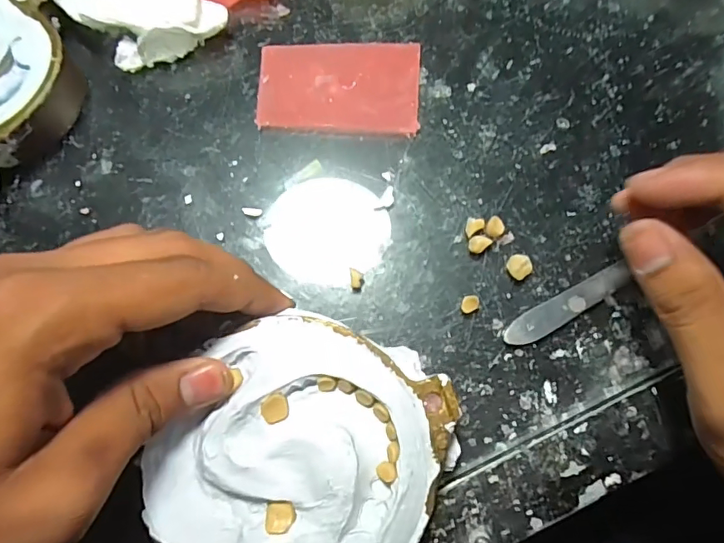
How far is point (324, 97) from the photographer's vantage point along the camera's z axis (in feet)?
0.770

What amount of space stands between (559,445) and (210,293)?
0.158 m

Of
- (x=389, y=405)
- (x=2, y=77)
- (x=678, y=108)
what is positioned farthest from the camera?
(x=678, y=108)

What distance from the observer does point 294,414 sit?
18.4 centimetres

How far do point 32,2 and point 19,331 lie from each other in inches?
6.93

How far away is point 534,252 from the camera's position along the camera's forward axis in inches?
8.85

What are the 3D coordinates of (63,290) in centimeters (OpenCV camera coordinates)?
(-7.8, 0.5, 12.8)

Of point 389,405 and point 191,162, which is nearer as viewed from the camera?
point 389,405

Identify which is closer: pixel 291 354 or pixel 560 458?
pixel 291 354

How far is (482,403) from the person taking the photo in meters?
0.214

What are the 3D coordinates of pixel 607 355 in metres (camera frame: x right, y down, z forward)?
(0.108, 0.037, 0.218)

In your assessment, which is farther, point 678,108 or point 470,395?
point 678,108

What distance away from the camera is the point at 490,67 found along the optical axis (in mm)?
241

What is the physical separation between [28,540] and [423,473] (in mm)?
117

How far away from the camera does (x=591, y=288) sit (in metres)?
0.218

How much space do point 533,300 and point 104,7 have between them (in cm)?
23.1

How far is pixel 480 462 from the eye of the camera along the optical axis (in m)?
0.210

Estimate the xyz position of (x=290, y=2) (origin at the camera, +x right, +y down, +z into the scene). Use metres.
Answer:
(-0.035, -0.134, 0.246)

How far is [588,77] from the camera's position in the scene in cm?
24.2

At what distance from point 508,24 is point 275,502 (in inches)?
9.47

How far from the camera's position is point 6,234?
0.724ft

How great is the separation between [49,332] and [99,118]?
146mm

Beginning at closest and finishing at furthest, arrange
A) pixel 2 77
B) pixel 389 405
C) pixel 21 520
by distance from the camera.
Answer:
pixel 21 520
pixel 389 405
pixel 2 77
